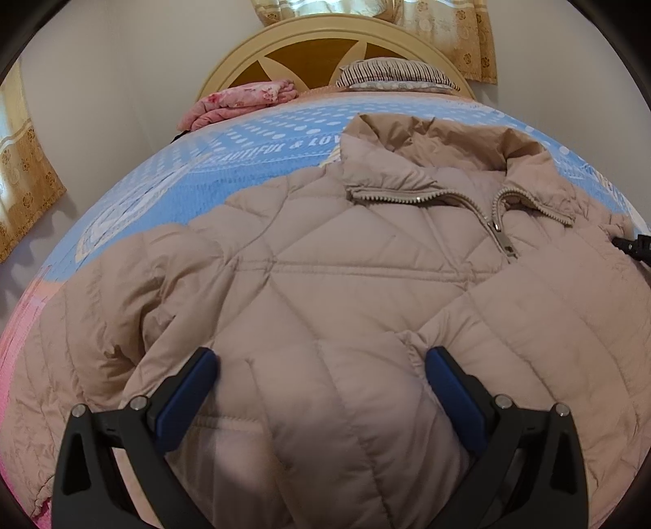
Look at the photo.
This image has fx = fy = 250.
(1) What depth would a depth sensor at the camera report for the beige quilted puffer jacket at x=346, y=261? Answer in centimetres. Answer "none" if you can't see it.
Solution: Around 13.6 centimeters.
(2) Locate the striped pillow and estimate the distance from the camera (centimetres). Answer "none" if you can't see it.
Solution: x=391, y=73, 86.8 centimeters
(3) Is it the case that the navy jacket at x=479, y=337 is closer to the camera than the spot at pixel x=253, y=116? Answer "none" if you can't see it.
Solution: none
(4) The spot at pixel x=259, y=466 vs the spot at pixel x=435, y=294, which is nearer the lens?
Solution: That would be the spot at pixel x=259, y=466.
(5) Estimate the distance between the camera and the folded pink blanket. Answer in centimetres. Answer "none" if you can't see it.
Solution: Looks like 86.6 centimeters.
